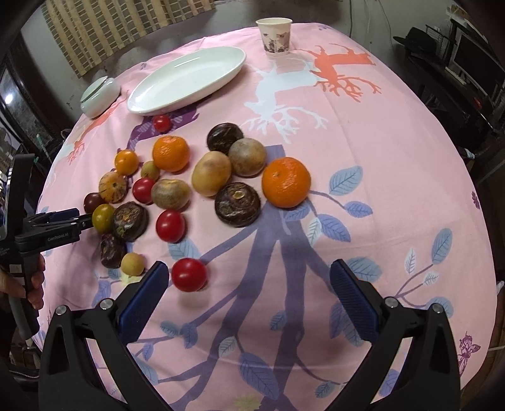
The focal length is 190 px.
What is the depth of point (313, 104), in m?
0.230
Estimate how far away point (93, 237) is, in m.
0.213
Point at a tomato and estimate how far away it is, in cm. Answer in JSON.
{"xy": [188, 271], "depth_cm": 14.9}
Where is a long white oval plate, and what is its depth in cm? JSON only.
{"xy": [193, 76], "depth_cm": 33.2}
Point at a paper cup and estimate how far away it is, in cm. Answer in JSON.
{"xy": [276, 42], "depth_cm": 28.4}
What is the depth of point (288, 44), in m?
0.295
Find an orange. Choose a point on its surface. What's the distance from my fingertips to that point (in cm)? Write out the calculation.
Where the fingertips would meet: pixel (251, 260), depth ≈ 12.9 cm
Orange: pixel (286, 179), depth ≈ 15.9 cm
Ahead = object depth − fingertip depth = 15.9 − 12.9 = 3.0 cm
Right of the fingertips ≈ 2.9 cm
Down from the fingertips ≈ -5.9 cm
Total distance = √(ahead² + right² + down²) = √(3.0² + 2.9² + (-5.9)²) = 7.2 cm
